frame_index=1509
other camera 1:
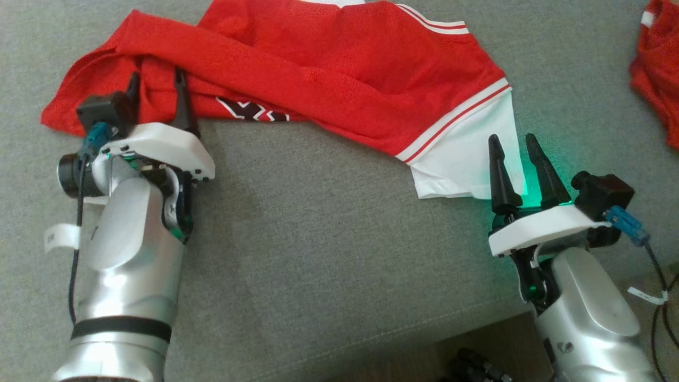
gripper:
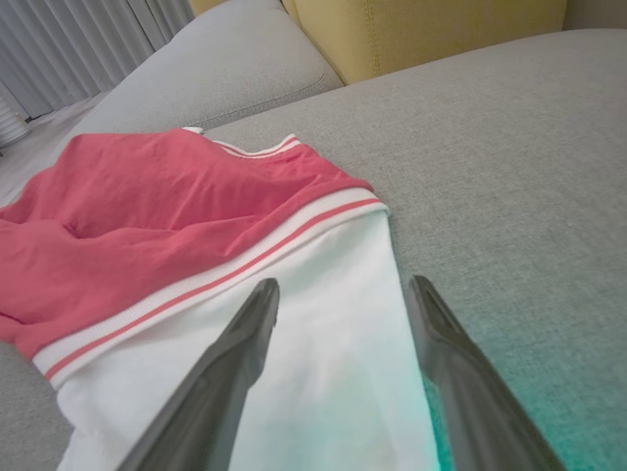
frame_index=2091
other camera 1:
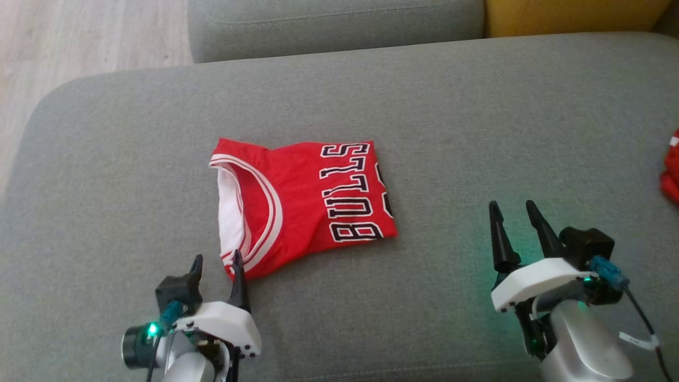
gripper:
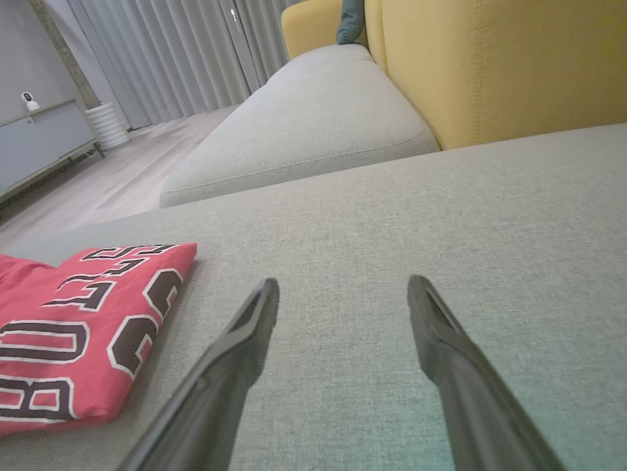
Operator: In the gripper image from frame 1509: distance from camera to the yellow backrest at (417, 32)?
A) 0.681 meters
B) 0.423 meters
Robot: B
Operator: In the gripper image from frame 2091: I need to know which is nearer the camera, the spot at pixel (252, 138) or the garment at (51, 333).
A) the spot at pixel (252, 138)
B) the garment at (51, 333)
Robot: B
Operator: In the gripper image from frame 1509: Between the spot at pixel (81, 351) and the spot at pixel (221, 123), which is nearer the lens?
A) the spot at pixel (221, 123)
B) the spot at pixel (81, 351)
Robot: B
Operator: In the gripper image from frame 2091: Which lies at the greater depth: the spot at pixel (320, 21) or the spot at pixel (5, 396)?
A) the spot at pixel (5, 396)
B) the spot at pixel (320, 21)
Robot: B
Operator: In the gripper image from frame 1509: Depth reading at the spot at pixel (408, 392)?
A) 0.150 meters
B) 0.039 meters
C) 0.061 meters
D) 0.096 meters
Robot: D
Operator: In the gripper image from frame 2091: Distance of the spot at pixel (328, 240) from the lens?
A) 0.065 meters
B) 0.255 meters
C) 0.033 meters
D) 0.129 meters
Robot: B
